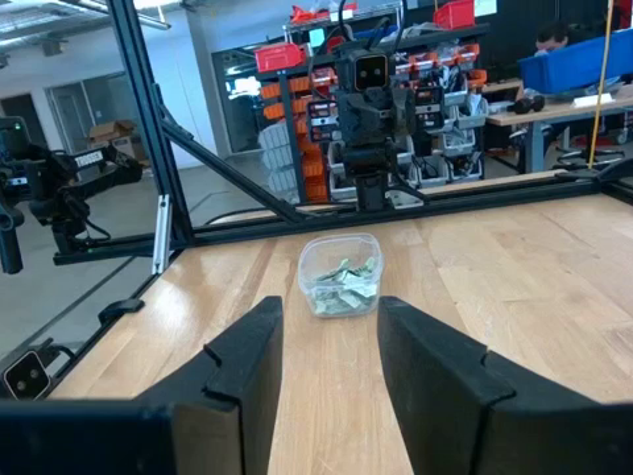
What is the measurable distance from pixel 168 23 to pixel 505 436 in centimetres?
589.7

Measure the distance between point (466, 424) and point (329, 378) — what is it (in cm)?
32.9

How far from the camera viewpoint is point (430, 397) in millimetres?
77

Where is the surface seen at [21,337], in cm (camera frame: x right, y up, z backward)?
(-186.9, -63.2, -255.5)

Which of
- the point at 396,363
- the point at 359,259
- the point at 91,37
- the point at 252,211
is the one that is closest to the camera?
the point at 396,363

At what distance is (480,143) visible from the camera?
217.4cm

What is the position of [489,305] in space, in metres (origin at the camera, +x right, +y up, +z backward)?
(0.178, -0.070, -0.450)

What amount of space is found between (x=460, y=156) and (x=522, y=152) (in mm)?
474

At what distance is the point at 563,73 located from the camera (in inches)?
85.54

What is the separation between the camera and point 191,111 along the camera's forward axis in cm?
528.3

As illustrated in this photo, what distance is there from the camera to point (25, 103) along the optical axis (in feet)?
16.698

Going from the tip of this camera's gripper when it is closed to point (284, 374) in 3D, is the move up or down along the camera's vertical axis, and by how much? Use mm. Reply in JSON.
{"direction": "down", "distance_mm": 107}

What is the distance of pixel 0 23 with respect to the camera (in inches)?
183.87

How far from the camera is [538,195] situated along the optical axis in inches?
28.52

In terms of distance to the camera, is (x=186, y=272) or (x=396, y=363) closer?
(x=396, y=363)

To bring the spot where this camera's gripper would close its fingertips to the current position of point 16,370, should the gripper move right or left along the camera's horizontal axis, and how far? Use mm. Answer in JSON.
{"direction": "left", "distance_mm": 286}

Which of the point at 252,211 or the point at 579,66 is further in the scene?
the point at 579,66

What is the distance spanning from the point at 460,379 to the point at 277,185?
293.7 centimetres

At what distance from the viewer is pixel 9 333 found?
8.684 feet

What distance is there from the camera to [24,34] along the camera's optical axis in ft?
16.023

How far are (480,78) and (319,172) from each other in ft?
3.552

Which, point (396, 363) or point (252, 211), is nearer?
point (396, 363)

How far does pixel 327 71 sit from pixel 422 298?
221.1 centimetres

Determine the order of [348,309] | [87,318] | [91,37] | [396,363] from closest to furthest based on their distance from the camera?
[396,363], [348,309], [87,318], [91,37]

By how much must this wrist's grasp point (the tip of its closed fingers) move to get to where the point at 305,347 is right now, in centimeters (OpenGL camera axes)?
(-1.5, -9.2, -31.9)

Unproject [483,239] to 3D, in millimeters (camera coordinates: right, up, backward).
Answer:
(233, -3, -614)

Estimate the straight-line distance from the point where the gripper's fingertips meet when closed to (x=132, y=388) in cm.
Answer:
36.8
